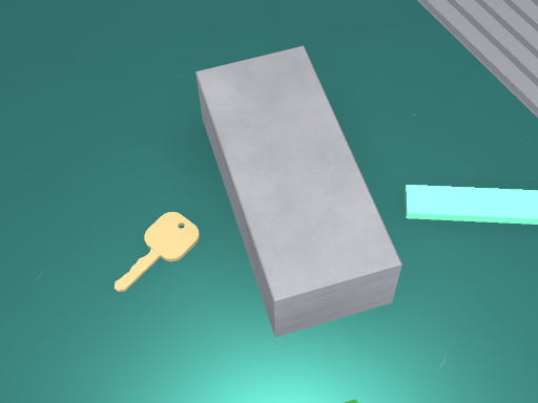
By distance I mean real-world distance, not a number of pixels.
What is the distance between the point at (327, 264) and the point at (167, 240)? 11 cm
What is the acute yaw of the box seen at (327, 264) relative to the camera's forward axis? 16 deg
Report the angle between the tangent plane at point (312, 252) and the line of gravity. 90 deg
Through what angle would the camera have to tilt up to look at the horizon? 58 deg
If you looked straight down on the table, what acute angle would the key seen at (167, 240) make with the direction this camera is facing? 42 deg
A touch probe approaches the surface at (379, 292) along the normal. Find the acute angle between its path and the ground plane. 0 deg
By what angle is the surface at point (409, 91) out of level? 0 deg
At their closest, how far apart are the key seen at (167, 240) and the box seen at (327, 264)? 2 cm
